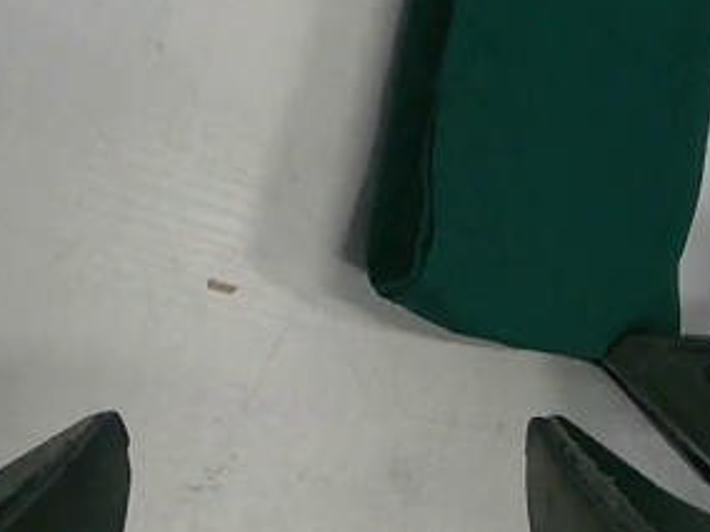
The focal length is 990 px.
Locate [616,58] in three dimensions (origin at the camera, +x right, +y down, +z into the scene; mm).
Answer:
(94, -74, 356)

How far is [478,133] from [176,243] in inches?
4.26

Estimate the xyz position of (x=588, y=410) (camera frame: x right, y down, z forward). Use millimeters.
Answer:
(100, 62, 417)

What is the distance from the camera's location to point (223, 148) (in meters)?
0.28

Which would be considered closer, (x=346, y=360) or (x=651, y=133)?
(x=346, y=360)

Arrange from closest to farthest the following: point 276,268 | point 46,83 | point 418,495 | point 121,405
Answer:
point 46,83, point 121,405, point 276,268, point 418,495

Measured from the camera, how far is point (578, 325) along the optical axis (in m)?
0.36

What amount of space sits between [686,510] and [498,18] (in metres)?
0.25

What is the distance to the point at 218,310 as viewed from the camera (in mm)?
282

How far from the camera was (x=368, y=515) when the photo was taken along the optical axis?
332mm

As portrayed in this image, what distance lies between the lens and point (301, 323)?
30.4cm

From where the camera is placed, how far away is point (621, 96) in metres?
0.36

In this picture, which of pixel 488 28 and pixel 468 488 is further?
pixel 468 488

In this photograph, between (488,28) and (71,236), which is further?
(488,28)

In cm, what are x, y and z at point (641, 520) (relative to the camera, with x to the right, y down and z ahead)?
(2.9, 2.6, 9.7)

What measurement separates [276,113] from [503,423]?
159 millimetres

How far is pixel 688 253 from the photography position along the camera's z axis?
1.514ft

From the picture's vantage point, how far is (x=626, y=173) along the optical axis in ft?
1.20

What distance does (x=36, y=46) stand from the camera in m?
0.24

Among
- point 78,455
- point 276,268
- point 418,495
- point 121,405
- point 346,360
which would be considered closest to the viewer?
point 78,455

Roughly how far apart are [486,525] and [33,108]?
0.767 feet

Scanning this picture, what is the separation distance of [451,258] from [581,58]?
8.9 cm

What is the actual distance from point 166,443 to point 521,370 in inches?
6.31
